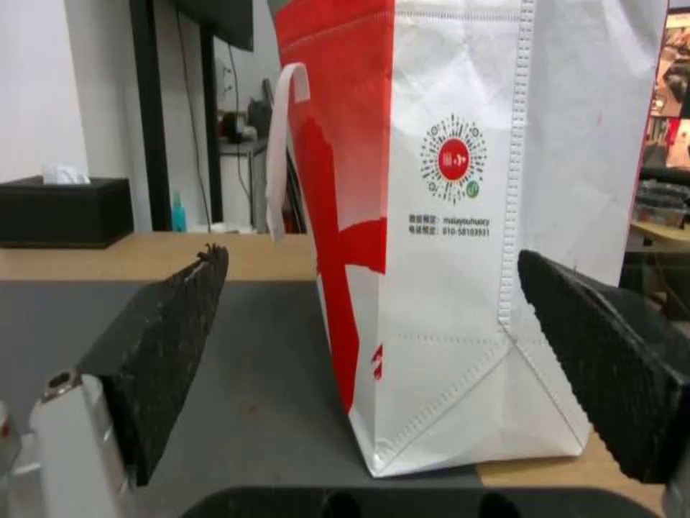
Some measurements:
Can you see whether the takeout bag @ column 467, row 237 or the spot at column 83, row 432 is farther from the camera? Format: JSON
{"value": "takeout bag @ column 467, row 237"}
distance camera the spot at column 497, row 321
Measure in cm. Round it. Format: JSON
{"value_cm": 26}
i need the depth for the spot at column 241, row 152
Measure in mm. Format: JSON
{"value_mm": 1892}
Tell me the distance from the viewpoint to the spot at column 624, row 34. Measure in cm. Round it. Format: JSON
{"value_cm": 24}
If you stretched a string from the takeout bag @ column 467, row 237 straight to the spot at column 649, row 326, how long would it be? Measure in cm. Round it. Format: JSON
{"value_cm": 18}
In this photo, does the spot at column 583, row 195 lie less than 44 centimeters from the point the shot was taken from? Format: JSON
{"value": true}
